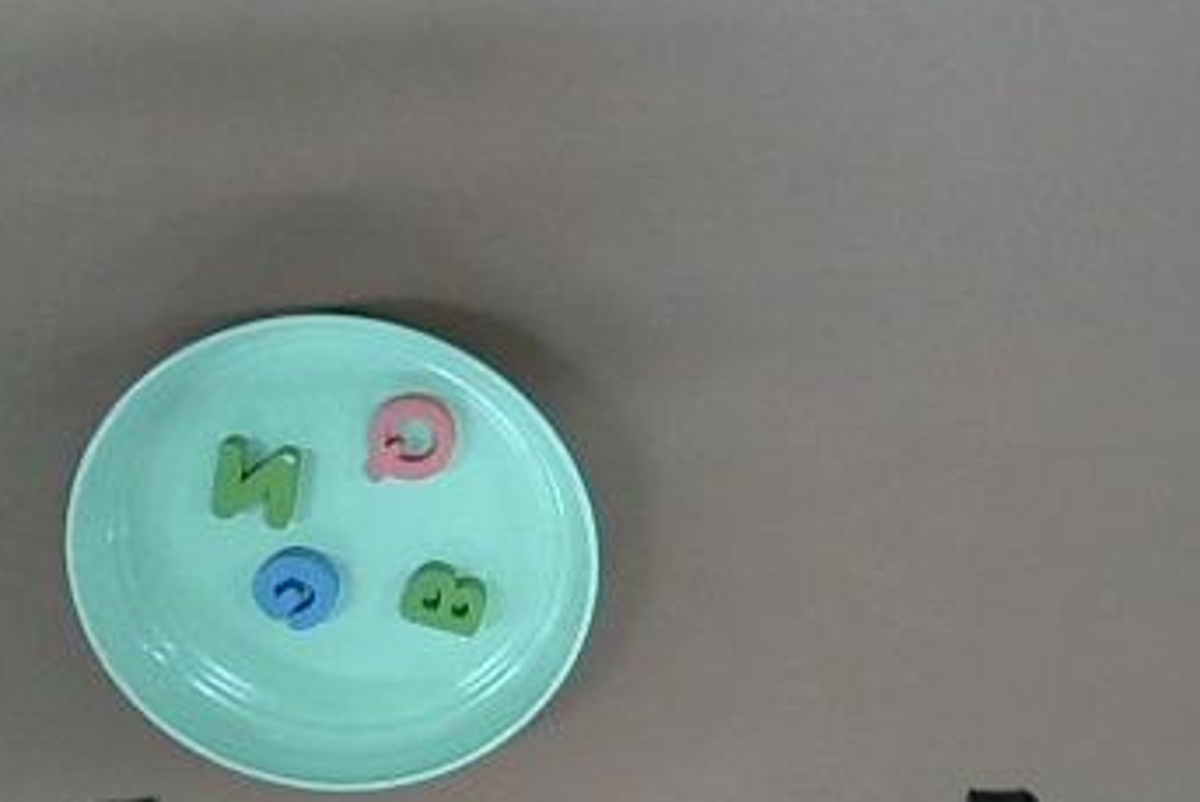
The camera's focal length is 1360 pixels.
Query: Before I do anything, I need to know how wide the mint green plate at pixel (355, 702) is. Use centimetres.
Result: 20 cm
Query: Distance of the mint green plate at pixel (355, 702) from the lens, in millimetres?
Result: 548 mm
